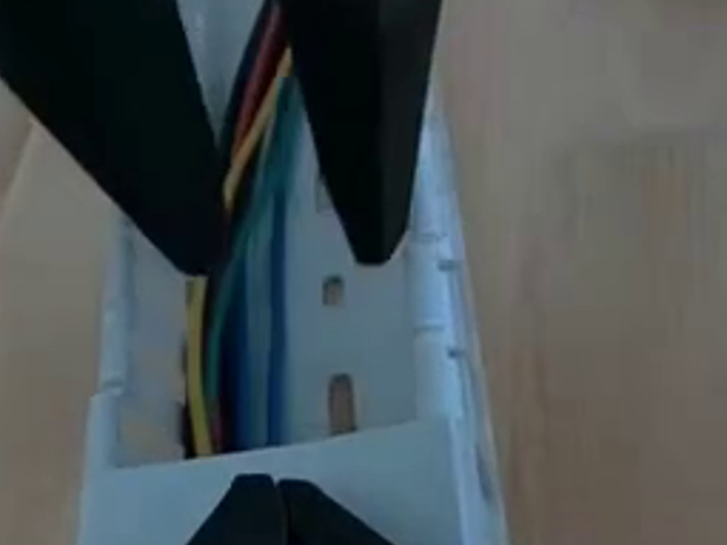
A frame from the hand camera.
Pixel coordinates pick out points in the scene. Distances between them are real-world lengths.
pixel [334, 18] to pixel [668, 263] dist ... 0.095 m
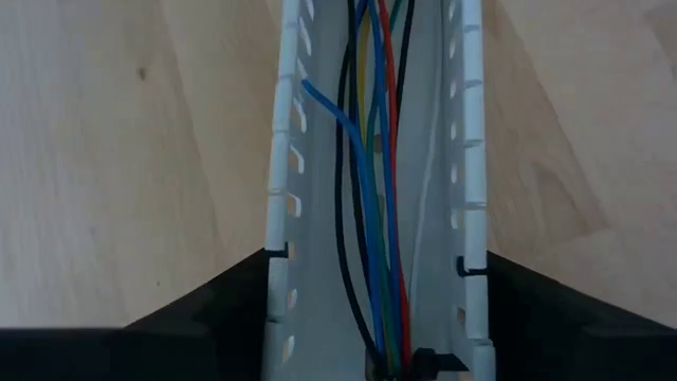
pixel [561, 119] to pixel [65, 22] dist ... 0.202 m
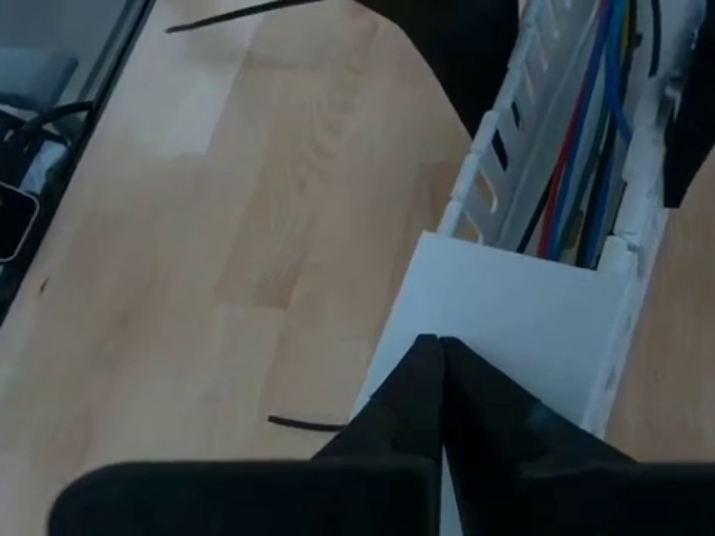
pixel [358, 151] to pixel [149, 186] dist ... 0.130 m
